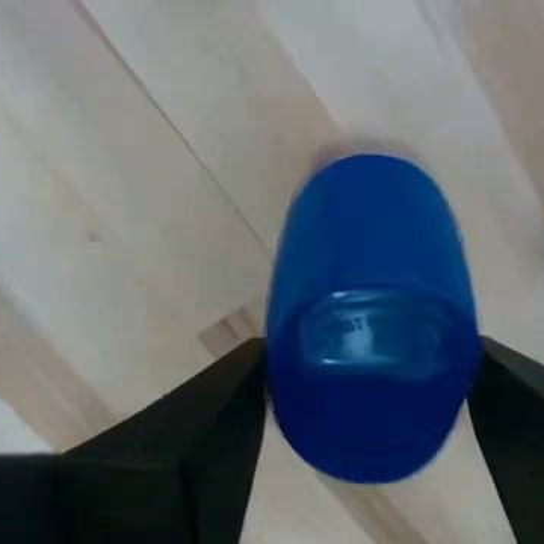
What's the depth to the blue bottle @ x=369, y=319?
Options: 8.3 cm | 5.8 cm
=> 8.3 cm
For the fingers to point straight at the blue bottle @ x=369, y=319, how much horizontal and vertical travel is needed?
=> Left 0.3 cm and up 1.9 cm.
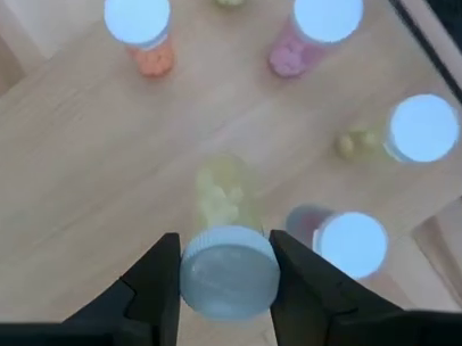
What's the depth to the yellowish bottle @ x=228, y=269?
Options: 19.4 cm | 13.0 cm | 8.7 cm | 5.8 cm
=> 8.7 cm
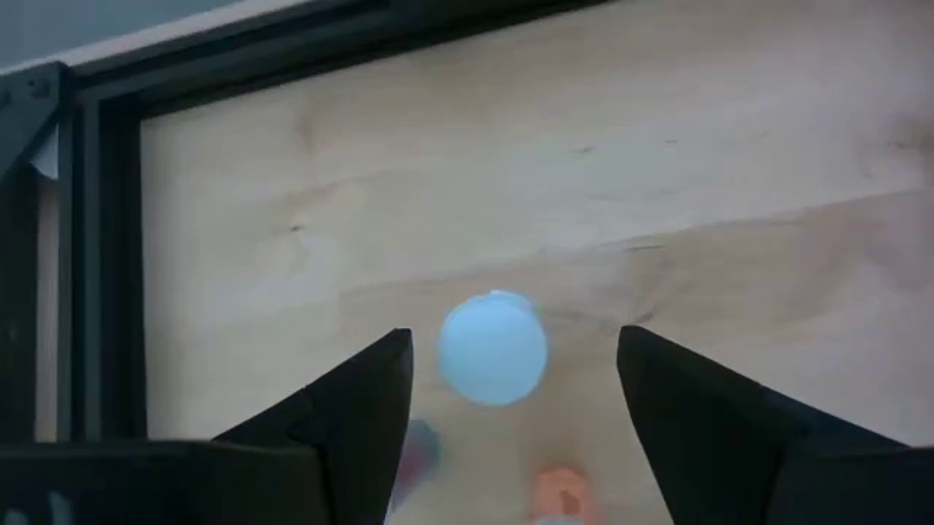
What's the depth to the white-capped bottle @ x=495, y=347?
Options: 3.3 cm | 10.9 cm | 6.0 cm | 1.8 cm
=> 10.9 cm
